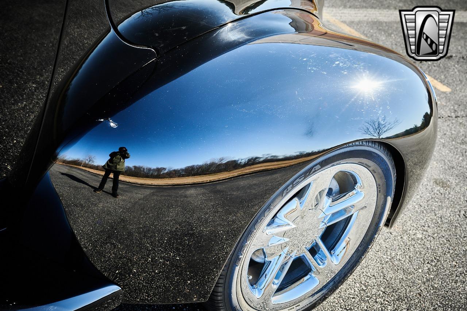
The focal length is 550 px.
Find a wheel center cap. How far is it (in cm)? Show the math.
Position in the image: (303, 232)
Edges: (287, 254), (318, 212)
Size in the image = sqrt((318 - 287)^2 + (254 - 212)^2) = 52 px
Real size ≈ 13.0 cm
Depth = focal length * real size / size in the image = 550 * 13.0 / 52 = 137.5 cm
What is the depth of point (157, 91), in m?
1.103
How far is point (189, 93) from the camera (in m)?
1.108
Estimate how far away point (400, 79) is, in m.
1.339
